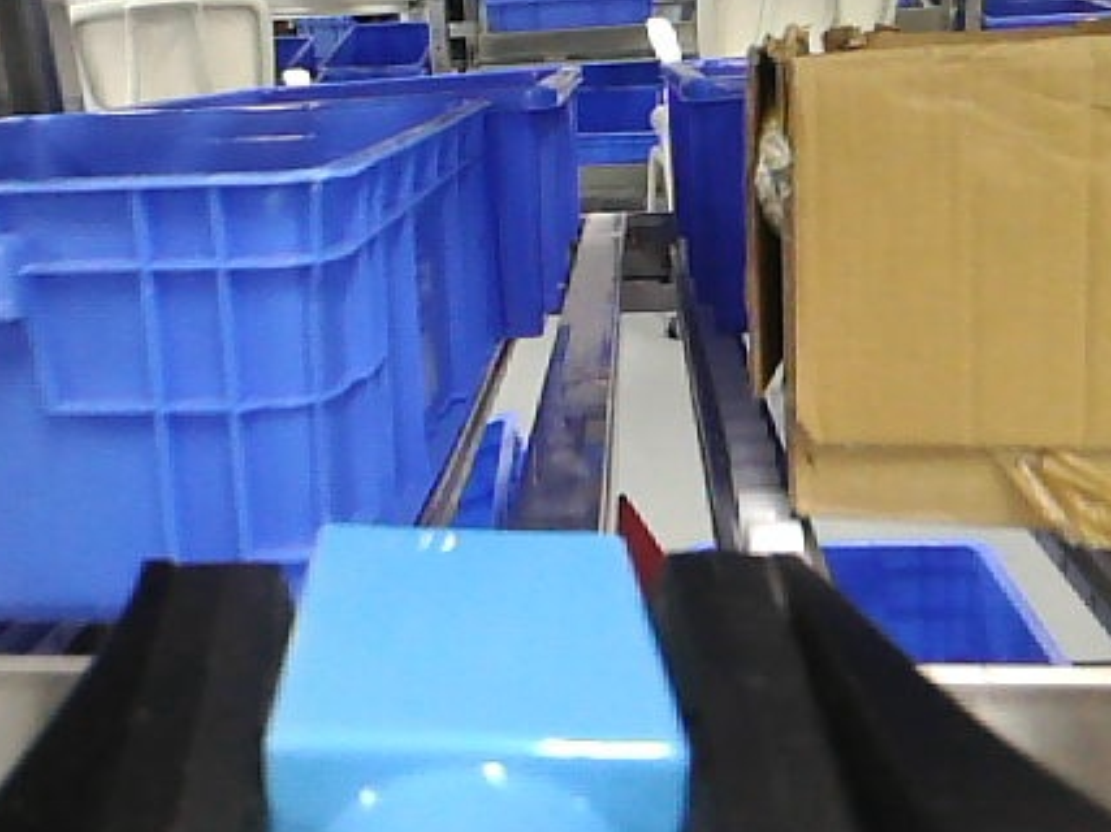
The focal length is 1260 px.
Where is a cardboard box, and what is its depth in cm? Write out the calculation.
Location: (1039, 266)
Opposite edges: (1022, 32), (1022, 526)
Size in the image = 526 − 32 = 494 px
Actual size ≈ 19.9 cm
Distance = focal length × actual size / size in the image = 1260 × 19.9 / 494 = 50.8 cm
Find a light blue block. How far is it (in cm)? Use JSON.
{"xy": [480, 708], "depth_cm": 9.1}
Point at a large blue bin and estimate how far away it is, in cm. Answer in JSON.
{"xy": [27, 347], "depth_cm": 44.3}
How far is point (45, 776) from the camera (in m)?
0.079
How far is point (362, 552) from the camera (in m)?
0.111
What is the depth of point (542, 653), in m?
0.098
